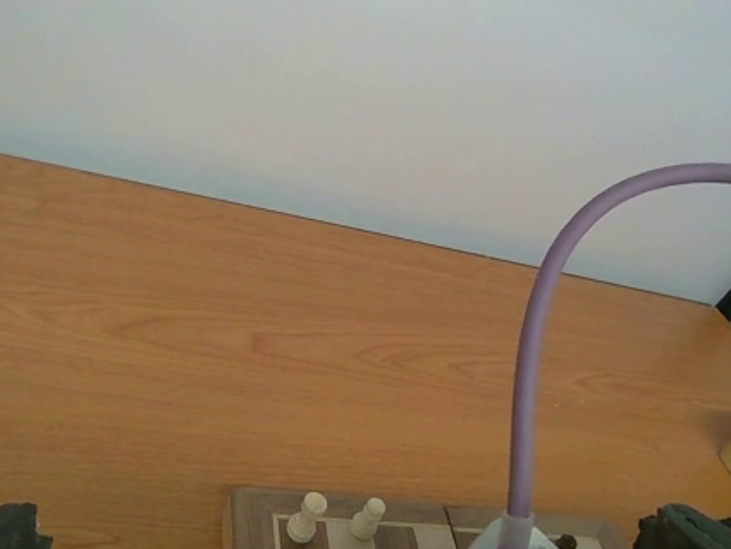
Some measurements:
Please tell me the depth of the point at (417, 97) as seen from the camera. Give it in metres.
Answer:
0.680 m.
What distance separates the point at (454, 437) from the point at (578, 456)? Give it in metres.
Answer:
0.123 m.
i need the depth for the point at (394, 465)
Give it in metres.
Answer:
0.490 m.
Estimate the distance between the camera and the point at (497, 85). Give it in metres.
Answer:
0.691 m.
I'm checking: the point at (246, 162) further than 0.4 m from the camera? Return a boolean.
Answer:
True
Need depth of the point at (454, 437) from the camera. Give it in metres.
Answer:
0.536 m.
